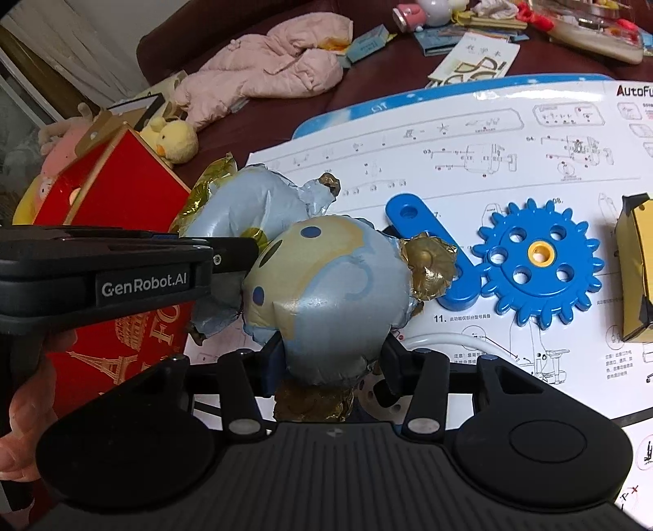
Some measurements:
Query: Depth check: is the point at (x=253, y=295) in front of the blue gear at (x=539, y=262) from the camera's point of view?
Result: yes
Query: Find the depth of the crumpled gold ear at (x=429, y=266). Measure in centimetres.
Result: It's about 14.4 centimetres away.
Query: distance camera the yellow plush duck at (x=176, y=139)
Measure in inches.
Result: About 23.1 inches from the camera.
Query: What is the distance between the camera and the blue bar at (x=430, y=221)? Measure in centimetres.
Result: Close to 27.0 centimetres.
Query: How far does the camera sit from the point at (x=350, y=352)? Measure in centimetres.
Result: About 12.6 centimetres.
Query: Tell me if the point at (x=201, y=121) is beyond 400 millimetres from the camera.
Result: yes
